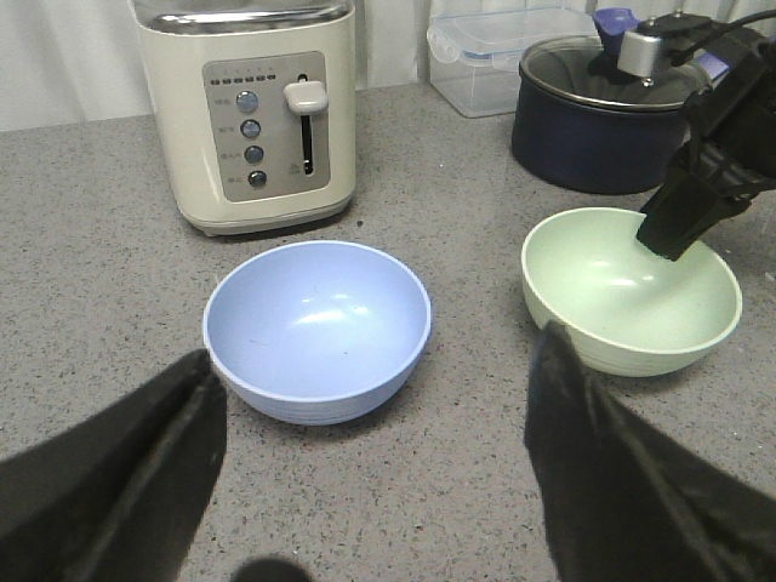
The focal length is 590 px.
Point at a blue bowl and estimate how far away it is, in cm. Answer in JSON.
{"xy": [317, 329], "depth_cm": 40.3}
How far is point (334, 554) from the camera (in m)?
0.298
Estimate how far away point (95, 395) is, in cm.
36.9
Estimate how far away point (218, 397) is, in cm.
10.5
